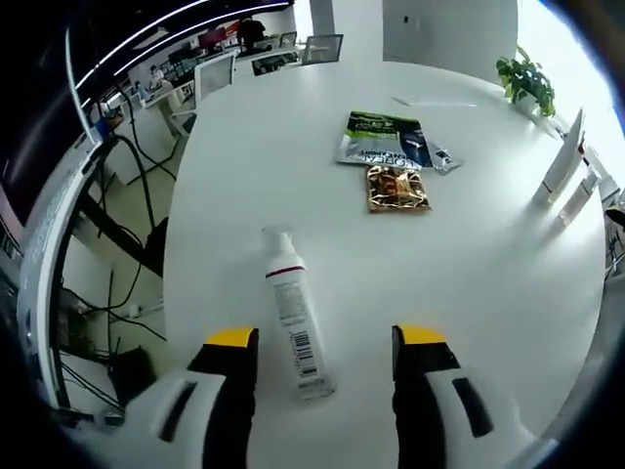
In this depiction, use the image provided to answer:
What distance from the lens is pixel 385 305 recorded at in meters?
0.14

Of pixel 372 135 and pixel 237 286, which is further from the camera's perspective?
pixel 372 135

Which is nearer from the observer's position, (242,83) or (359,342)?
(359,342)

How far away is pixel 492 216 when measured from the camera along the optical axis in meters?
0.17

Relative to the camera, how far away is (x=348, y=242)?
170 millimetres

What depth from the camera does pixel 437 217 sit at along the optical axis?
0.572 ft

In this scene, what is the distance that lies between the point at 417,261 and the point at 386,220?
47 millimetres

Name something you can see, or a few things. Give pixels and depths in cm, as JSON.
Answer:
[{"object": "white table", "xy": [488, 293], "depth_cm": 12.5}]

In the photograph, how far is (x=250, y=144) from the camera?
0.918ft

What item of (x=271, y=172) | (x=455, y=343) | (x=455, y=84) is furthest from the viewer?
(x=455, y=84)

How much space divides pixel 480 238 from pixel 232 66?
180.6 cm

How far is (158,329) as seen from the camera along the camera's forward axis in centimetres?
91.2

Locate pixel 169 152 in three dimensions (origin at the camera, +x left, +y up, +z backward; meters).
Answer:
(1.716, 0.952, -1.818)

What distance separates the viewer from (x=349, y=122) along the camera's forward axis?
0.925 feet

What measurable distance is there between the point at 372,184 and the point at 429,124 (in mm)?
210

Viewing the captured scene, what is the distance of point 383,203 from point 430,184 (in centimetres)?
6.9

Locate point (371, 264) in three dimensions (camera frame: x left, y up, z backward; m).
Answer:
(-0.043, -0.023, -0.157)

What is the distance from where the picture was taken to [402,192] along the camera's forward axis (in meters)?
0.19
